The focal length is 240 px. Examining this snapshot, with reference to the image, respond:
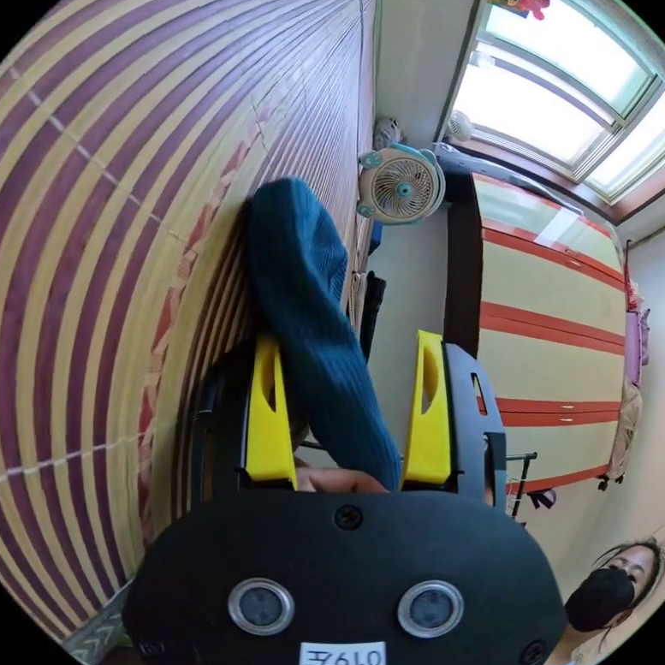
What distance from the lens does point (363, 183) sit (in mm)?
918

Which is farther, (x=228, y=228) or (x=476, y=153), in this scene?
(x=476, y=153)

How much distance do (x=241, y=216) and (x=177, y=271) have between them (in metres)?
0.061

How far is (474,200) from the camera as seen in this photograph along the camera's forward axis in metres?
1.541

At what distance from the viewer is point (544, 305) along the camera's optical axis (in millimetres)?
1402

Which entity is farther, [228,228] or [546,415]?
[546,415]

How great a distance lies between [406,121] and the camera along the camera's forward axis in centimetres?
151.6

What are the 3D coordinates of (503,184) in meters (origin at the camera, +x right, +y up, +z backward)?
(1.574, 1.376, -1.610)

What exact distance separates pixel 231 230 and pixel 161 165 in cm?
6.4

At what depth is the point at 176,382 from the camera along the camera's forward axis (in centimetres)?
10.2

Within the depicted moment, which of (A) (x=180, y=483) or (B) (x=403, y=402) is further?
(B) (x=403, y=402)

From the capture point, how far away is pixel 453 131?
1592 mm

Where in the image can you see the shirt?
(301,299)

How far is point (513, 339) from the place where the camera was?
4.611ft

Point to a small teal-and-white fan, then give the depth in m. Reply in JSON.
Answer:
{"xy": [400, 187], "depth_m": 0.914}

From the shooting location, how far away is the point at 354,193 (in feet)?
2.602

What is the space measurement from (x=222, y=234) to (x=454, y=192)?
2536 millimetres

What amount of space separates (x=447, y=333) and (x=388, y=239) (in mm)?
1050

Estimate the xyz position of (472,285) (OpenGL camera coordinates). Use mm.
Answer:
(1021, 346, -1556)
